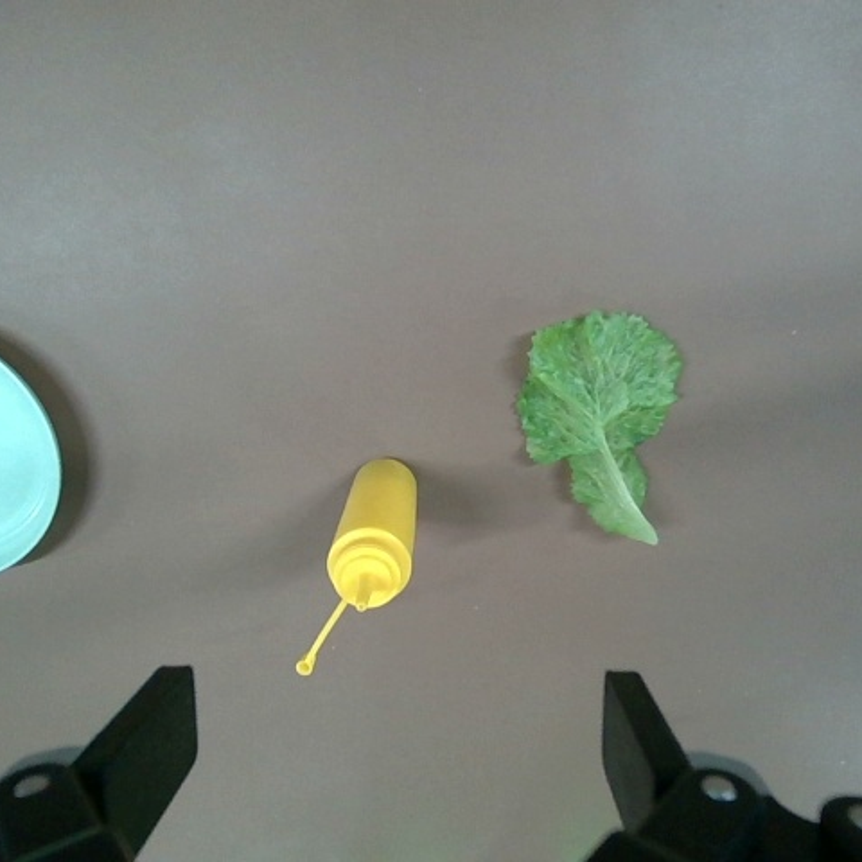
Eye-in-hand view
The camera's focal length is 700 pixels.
Q1. To centre the green lettuce leaf in view, should the wrist camera pan left or right?
(1) right
(2) left
A1. (1) right

Q2. Is the strip of image to the left of the green lettuce leaf narrower than the strip to its right?
(1) no
(2) yes
A2. (1) no

